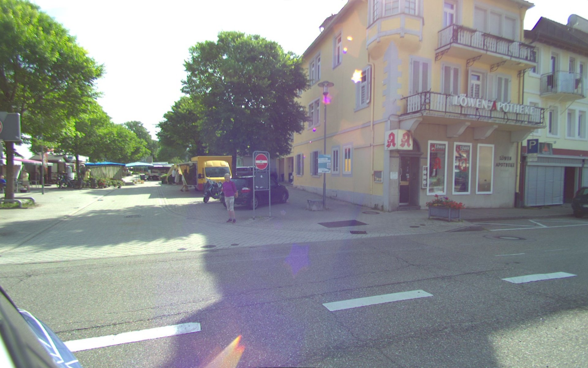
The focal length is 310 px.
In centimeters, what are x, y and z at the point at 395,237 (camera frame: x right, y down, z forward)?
(318, 157, 911)

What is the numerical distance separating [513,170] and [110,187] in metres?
36.1

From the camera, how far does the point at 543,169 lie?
17.2 m

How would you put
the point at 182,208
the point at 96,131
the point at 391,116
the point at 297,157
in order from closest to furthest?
the point at 391,116 < the point at 182,208 < the point at 297,157 < the point at 96,131

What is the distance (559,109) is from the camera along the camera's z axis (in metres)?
18.0

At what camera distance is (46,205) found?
56.1ft

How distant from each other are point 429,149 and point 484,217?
3.64m

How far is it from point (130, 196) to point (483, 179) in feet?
77.0

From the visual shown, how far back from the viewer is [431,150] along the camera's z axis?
14406 mm

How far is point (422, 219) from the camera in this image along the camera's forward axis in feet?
38.6

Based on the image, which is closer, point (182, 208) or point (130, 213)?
point (130, 213)

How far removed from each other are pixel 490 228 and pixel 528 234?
1.40 metres

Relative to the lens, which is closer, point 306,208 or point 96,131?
point 306,208

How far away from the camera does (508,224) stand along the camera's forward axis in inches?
476

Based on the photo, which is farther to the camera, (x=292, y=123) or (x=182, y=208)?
(x=292, y=123)

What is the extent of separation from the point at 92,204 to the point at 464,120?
20509 millimetres

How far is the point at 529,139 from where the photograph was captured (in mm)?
16978

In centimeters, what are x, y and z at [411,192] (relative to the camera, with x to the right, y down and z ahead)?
(702, 54, 1757)

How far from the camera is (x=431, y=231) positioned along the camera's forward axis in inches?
388

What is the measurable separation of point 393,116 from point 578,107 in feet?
46.9

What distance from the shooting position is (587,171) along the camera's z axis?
19.0 m

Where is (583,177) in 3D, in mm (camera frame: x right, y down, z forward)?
(18187, -344, 18877)

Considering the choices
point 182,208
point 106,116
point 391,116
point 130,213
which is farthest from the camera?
point 106,116
